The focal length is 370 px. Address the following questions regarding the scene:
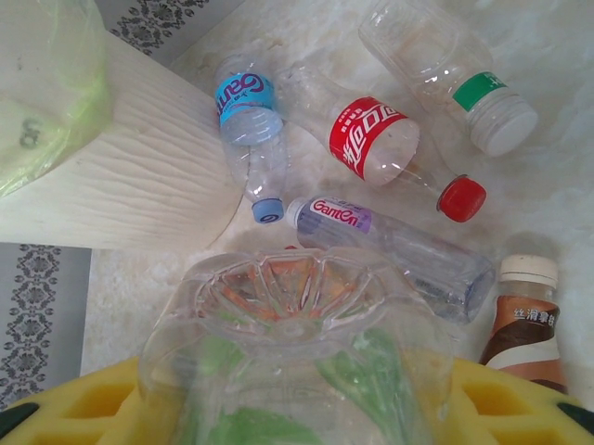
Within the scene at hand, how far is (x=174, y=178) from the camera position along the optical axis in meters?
0.378

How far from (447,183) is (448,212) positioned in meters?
0.021

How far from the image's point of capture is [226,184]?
43.4 cm

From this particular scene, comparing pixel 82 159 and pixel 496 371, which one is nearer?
pixel 496 371

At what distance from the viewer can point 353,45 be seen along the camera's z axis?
390 mm

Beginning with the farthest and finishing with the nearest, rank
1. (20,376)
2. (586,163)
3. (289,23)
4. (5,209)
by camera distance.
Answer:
(20,376)
(289,23)
(5,209)
(586,163)

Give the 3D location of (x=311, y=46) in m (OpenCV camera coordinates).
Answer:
(0.017, -0.213, 0.429)

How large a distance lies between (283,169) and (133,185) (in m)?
0.155

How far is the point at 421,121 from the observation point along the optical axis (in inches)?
12.73

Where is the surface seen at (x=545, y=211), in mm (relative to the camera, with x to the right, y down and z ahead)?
(174, -10, 253)

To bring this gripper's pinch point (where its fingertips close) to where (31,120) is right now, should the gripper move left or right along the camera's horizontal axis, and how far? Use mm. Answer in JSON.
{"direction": "left", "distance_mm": 198}

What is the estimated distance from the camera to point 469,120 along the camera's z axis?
0.256m

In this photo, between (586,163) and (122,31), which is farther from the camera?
(122,31)

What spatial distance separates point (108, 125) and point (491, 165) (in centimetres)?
31.9

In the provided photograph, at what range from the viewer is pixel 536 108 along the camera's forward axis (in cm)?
26.8

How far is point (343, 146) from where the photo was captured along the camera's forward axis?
302 mm

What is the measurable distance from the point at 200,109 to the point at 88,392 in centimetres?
38.8

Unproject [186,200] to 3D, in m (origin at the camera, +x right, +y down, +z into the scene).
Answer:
(-0.122, -0.028, 0.401)

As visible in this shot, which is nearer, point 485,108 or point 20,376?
point 485,108

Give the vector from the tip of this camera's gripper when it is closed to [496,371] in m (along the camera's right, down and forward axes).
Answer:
(0.041, -0.005, -0.018)

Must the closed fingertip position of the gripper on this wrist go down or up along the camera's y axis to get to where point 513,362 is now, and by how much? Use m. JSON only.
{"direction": "down", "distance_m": 0.043}

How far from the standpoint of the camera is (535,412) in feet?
0.198

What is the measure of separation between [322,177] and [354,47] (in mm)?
144

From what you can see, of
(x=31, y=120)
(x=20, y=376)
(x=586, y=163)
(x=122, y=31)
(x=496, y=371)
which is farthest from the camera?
(x=20, y=376)

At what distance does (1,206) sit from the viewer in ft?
0.947

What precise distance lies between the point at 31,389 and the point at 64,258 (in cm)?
24.7

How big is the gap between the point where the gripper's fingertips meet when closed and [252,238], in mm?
347
